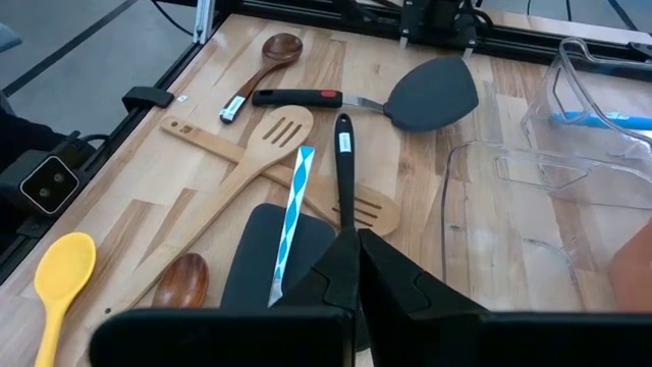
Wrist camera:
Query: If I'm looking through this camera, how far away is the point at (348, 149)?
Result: Around 36.8cm.
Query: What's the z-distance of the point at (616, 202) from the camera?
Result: Around 37.4cm.
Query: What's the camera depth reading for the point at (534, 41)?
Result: Around 56.4cm.
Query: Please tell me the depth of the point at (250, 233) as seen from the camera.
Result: Around 28.4cm.
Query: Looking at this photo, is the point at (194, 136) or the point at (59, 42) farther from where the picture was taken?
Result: The point at (59, 42).
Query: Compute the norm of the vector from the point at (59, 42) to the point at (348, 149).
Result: Around 245.6cm.
